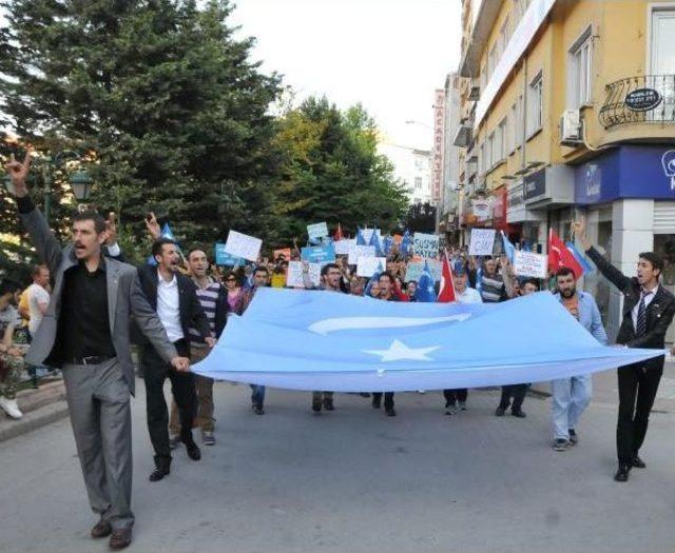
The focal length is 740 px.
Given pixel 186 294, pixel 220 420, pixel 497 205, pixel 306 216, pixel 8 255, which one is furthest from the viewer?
pixel 306 216

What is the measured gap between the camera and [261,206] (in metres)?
25.5

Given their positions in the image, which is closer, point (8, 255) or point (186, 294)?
point (186, 294)

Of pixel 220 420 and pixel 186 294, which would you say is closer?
pixel 186 294

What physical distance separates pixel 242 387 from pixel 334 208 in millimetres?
31156

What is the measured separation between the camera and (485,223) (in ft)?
115

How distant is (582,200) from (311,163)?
2507cm

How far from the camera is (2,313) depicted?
27.5 feet

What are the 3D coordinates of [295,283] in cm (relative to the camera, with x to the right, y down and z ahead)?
(-66, 12, 1174)

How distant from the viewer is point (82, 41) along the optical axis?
20297 millimetres

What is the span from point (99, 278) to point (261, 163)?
21121 mm

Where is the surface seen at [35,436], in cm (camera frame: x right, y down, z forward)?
(-315, 167, 770)

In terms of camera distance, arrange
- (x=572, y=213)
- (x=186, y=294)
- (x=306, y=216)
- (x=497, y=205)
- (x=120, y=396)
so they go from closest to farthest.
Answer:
(x=120, y=396) → (x=186, y=294) → (x=572, y=213) → (x=497, y=205) → (x=306, y=216)

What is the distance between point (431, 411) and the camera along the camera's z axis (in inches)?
363

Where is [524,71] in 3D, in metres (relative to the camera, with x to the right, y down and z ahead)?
(5.91, -6.49, 23.33)

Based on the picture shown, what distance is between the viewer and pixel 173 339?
660 cm

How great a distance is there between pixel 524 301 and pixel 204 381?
3.30 metres

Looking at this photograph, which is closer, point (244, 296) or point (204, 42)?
point (244, 296)

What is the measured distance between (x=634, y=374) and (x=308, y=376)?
2950 mm

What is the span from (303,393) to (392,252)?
1240 centimetres

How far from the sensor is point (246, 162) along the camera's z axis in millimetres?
24594

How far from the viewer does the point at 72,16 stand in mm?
20672

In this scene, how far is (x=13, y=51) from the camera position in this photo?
2053 cm
